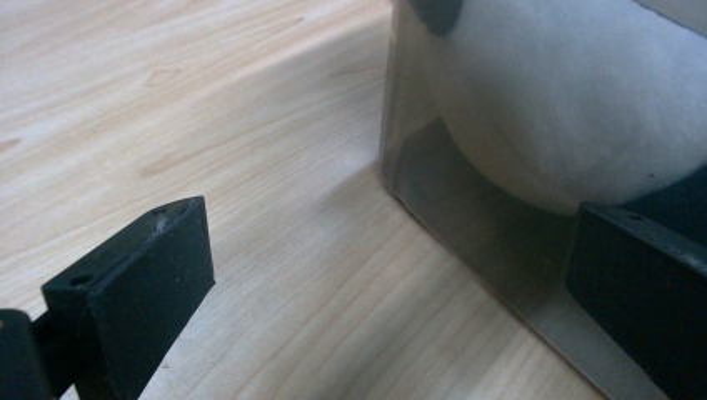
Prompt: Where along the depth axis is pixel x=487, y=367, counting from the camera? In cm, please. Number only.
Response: 14.0

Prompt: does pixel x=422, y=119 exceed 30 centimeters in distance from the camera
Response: No

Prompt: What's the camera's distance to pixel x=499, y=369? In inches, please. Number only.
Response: 5.5

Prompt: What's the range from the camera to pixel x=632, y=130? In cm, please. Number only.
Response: 8.5

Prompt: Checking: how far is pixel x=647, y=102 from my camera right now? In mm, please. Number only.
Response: 81

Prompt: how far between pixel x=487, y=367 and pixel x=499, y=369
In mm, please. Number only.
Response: 5

